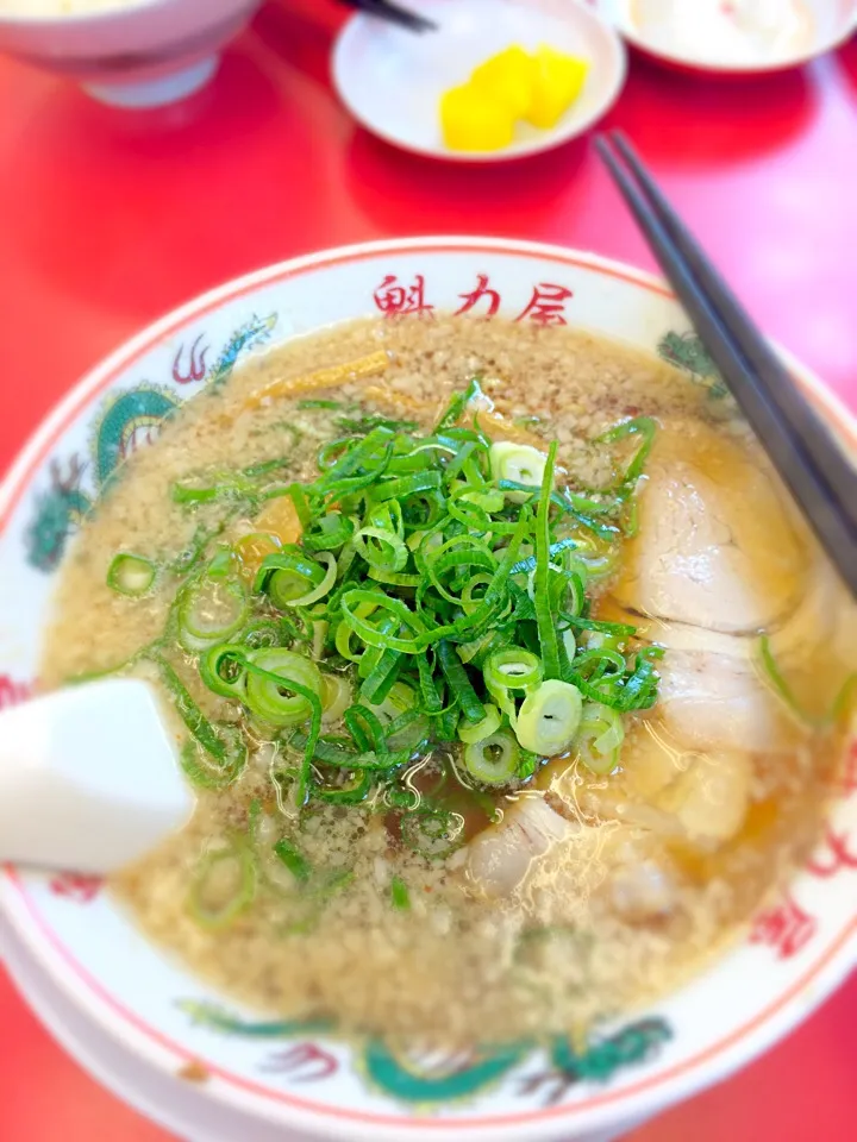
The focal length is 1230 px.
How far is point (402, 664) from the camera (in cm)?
27.1
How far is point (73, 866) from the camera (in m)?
0.244
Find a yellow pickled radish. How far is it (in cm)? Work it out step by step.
Location: (555, 85)
Endpoints: (542, 126), (564, 52)
Span in pixels = √((564 − 542)² + (126 − 52)²) = 77 px
Real span ≈ 2.6 cm
Distance = focal length × real span ÷ span in pixels = 1230 × 2.6 ÷ 77 = 41.5 cm
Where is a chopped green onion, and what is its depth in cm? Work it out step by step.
Location: (223, 888)
Endpoints: (202, 927), (244, 846)
Span in pixels = √((244 − 202)² + (927 − 846)²) = 91 px
Real span ≈ 1.9 cm
Distance = focal length × real span ÷ span in pixels = 1230 × 1.9 ÷ 91 = 25.7 cm
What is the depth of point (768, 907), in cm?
24.7
